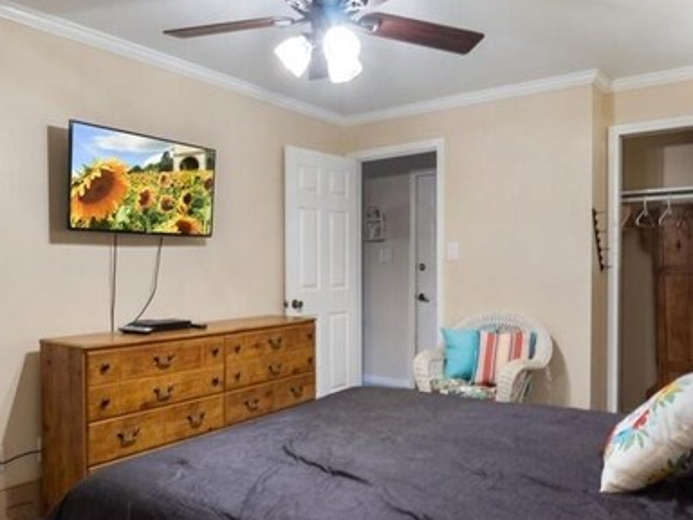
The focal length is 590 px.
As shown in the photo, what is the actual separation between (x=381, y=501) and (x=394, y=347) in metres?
4.48

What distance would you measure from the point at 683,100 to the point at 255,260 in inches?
115

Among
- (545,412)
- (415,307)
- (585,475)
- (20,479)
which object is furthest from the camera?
(415,307)

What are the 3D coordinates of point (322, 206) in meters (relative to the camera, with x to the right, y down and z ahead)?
(-0.18, -0.40, 4.48)

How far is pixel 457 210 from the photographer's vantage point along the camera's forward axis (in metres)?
4.27

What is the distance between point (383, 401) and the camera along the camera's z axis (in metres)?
2.37

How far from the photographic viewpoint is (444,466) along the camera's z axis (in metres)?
1.59

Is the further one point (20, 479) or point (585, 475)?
point (20, 479)

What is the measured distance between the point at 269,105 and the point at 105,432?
2.49 meters

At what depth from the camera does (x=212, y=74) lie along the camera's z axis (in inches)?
147

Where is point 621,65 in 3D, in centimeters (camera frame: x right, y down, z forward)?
(167, -117, 360)

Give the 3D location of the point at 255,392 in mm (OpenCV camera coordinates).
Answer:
(-518, 758, 3347)

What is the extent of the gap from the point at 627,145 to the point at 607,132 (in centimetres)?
87

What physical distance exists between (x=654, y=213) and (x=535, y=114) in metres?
1.34

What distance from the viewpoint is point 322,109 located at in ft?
15.1

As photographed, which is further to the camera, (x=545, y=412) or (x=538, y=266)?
(x=538, y=266)

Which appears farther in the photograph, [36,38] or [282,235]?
[282,235]

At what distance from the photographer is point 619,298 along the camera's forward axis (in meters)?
4.29

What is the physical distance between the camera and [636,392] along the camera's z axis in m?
4.61

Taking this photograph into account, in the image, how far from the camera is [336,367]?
14.8ft

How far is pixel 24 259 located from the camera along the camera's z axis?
2.85m

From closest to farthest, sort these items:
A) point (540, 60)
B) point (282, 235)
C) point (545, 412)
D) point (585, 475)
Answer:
point (585, 475)
point (545, 412)
point (540, 60)
point (282, 235)

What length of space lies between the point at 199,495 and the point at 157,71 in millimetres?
2729
